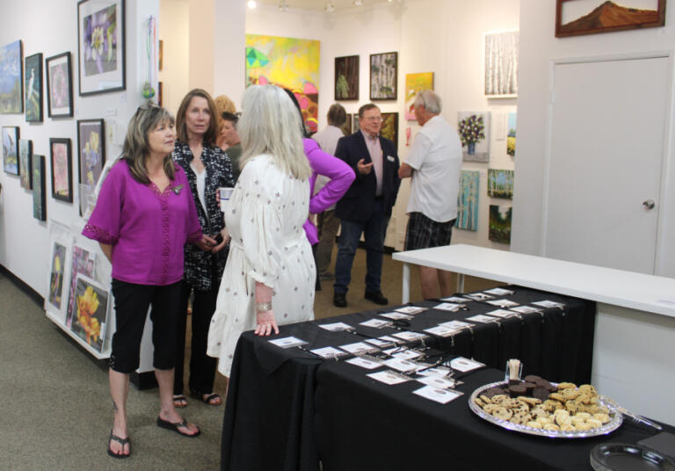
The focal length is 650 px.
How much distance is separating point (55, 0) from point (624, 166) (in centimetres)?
423

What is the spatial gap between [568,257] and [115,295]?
11.0 ft

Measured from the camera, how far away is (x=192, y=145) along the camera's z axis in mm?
3328

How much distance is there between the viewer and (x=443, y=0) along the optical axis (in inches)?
283

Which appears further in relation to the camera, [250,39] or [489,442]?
[250,39]

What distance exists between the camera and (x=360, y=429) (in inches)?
70.5

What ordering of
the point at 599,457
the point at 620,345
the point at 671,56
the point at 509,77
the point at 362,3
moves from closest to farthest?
1. the point at 599,457
2. the point at 620,345
3. the point at 671,56
4. the point at 509,77
5. the point at 362,3

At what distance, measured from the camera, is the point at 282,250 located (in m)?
2.45

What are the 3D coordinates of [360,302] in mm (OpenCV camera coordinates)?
(205, 592, 5684)

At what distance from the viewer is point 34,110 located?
5363 millimetres

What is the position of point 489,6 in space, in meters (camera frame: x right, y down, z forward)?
(1.58, -2.38, 6.72)

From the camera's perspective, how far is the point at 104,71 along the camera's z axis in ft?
12.6

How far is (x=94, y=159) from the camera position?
4070 mm

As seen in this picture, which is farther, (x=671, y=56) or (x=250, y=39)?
(x=250, y=39)

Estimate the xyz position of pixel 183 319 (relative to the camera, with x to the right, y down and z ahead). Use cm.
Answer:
(-81, 44, 337)

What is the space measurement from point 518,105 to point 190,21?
12.0 feet

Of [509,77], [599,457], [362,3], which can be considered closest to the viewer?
[599,457]

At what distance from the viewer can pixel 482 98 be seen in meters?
6.87

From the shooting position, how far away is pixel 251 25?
824cm

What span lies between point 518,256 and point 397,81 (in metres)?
4.66

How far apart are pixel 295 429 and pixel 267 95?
118 cm

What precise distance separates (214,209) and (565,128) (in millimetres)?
2806

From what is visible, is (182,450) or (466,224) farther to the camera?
(466,224)
